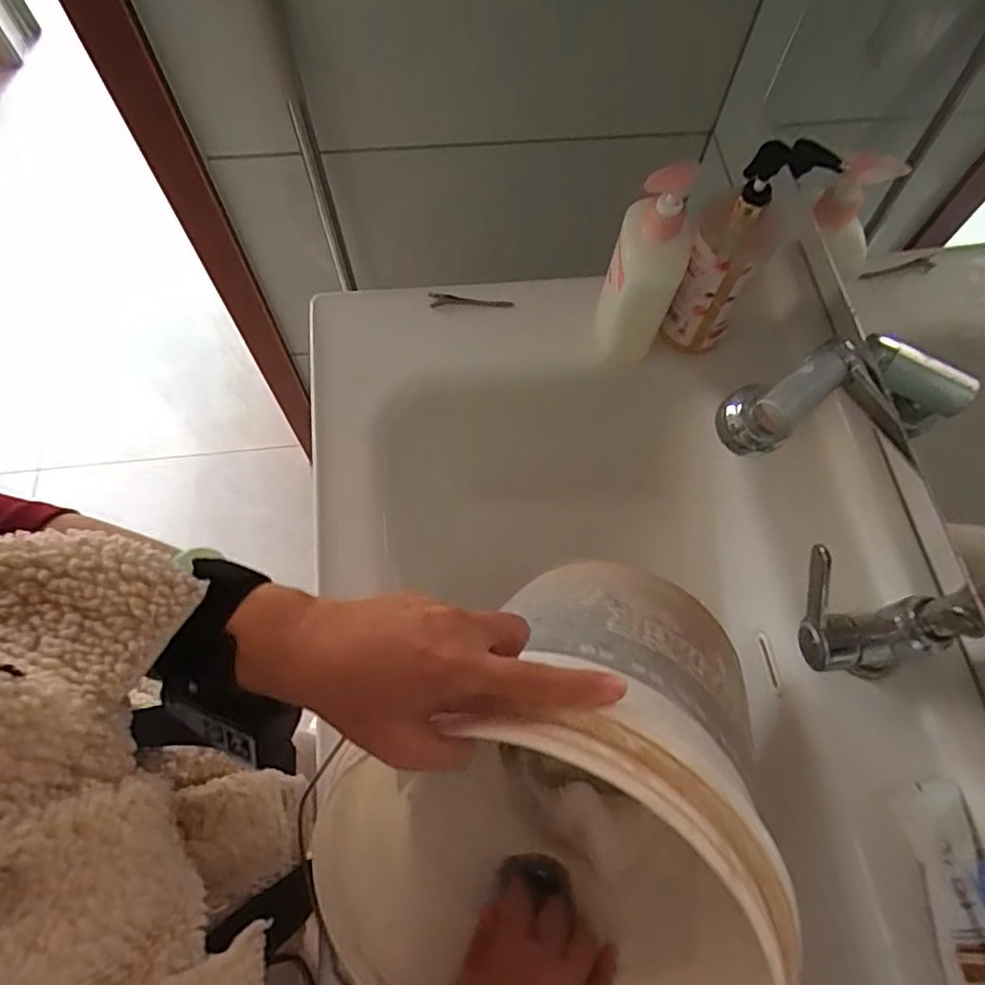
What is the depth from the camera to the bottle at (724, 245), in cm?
53.8
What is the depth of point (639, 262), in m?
0.524
